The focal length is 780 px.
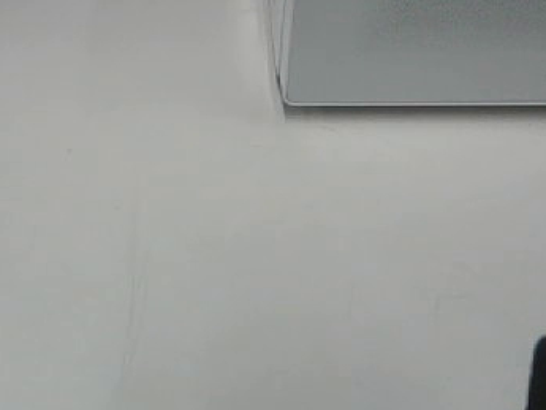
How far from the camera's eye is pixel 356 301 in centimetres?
45.5

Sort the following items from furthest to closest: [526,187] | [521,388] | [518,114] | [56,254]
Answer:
1. [518,114]
2. [526,187]
3. [56,254]
4. [521,388]

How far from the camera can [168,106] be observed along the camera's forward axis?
55.5cm

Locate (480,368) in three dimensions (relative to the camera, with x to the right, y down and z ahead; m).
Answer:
(0.112, 0.088, 0.432)

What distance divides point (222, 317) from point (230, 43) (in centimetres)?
25.2

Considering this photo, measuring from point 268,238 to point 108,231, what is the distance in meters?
0.099

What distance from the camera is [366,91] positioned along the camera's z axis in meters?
0.536

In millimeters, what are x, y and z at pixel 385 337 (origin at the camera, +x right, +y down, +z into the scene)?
(62, 74, 440)

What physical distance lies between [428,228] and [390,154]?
6.7 cm

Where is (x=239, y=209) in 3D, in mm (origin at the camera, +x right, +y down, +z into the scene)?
(-21, 3, 496)

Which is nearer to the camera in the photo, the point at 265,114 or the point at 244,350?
the point at 244,350

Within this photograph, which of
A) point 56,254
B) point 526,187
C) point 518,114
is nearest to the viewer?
point 56,254

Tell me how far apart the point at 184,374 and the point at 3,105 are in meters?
0.253

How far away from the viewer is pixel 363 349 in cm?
43.4

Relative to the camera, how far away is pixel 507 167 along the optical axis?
53.4cm

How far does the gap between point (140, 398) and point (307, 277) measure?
0.123 meters

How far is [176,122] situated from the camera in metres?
0.545

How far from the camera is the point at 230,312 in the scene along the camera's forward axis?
0.443 m

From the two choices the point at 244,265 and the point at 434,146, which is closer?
the point at 244,265

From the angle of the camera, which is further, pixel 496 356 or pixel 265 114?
pixel 265 114

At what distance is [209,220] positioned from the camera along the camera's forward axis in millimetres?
488

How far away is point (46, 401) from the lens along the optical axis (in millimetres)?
399

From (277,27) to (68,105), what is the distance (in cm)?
15.7
